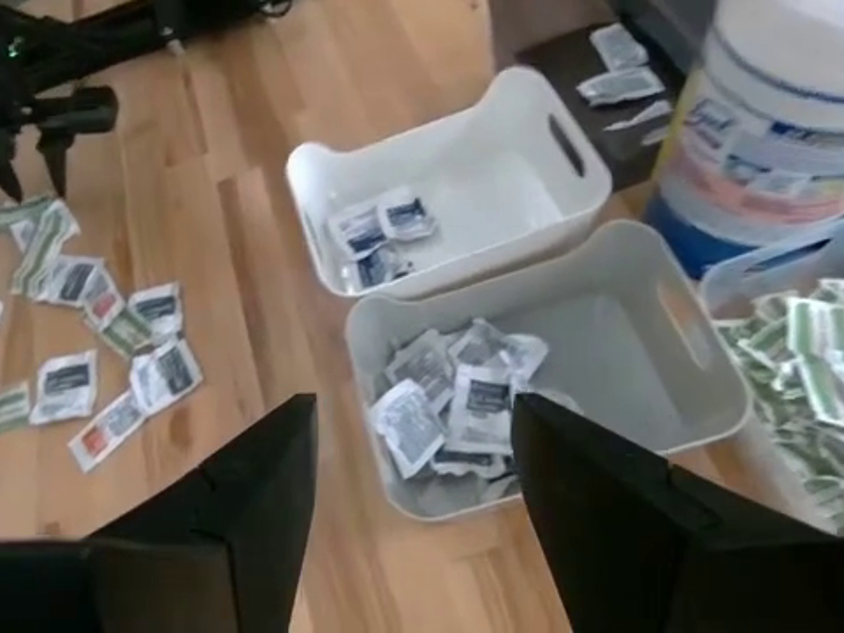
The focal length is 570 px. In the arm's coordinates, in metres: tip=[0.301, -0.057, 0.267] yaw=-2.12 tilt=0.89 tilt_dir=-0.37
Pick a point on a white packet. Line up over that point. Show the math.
White packet: at (67, 371)
Where the gripper would land: (483, 563)
Gap right in the picture ≈ -0.316 m
Gap up in the picture ≈ 0.147 m
Picture right, in the arm's axes = (cos(yaw), sin(yaw)) = (cos(-2.12), sin(-2.12)) = (-0.522, -0.853)
Picture up, in the arm's axes = (-sin(yaw), cos(yaw)) = (0.853, -0.522)
Move = gap right × picture right + gap up × picture up = -0.316 × (-0.522, -0.853) + 0.147 × (0.853, -0.522) = (0.290, 0.193) m
Goal = tip + move = (0.301, -0.057) + (0.290, 0.193) = (0.591, 0.136) m
Distance to move = √(0.290² + 0.193²) = 0.348 m
Lined up already (within 0.02 m)? 0.348 ≥ 0.02, so no
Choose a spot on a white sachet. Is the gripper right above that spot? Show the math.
White sachet: at (403, 419)
Where the gripper would land: (483, 563)
Gap right in the picture ≈ -0.039 m
Gap up in the picture ≈ 0.079 m
Picture right, in the arm's axes = (cos(yaw), sin(yaw)) = (cos(-2.12), sin(-2.12)) = (-0.522, -0.853)
Picture up, in the arm's axes = (-sin(yaw), cos(yaw)) = (0.853, -0.522)
Move = gap right × picture right + gap up × picture up = -0.039 × (-0.522, -0.853) + 0.079 × (0.853, -0.522) = (0.088, -0.008) m
Goal = tip + move = (0.301, -0.057) + (0.088, -0.008) = (0.389, -0.065) m
Distance to move = √(0.088² + (-0.008)²) = 0.088 m
Lined up (within 0.02 m)? 0.088 ≥ 0.02, so no
